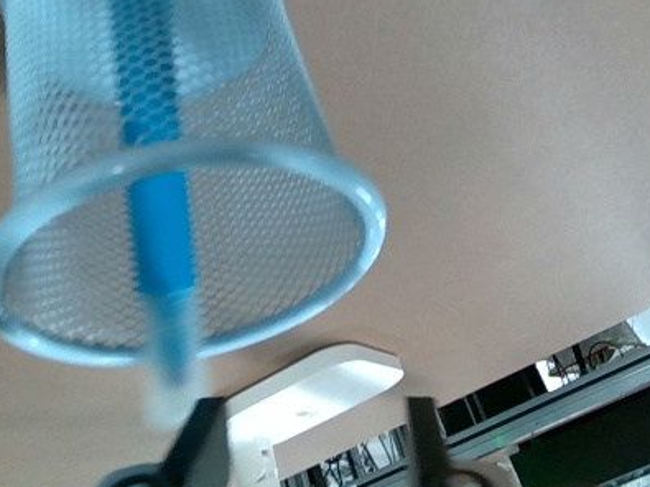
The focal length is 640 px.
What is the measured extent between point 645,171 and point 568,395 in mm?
989

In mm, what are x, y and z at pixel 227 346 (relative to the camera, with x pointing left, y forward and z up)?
(27, 180, -28)

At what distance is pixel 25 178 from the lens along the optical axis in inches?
4.58

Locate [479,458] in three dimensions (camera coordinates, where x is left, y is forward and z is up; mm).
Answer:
(-327, 1358, -451)

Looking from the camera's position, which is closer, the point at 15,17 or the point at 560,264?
the point at 15,17

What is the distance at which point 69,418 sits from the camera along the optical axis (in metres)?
0.463

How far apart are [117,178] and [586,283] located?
0.510 meters

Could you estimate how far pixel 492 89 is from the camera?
0.274 metres

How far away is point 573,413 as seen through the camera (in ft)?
4.097

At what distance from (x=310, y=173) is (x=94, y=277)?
0.274ft

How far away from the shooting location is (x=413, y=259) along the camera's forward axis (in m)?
0.400

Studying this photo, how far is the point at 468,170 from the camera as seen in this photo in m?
0.327

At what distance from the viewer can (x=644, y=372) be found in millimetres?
1189

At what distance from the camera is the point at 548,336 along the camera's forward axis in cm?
65.7

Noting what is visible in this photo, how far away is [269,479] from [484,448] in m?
0.911

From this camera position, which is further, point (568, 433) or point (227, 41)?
point (568, 433)

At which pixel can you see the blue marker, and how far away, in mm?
(150,129), 113 mm

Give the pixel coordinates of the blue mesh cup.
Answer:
(262, 81)

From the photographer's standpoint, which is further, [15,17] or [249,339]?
[249,339]
